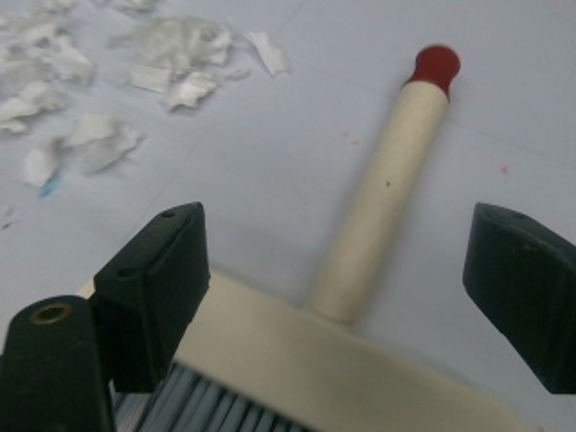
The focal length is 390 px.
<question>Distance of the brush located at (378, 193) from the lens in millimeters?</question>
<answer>168 millimetres</answer>
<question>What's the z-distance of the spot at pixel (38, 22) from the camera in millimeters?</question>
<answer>224 millimetres</answer>
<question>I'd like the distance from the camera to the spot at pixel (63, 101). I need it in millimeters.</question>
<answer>199 millimetres</answer>
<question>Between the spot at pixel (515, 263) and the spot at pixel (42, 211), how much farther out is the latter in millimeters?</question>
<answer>95 millimetres</answer>
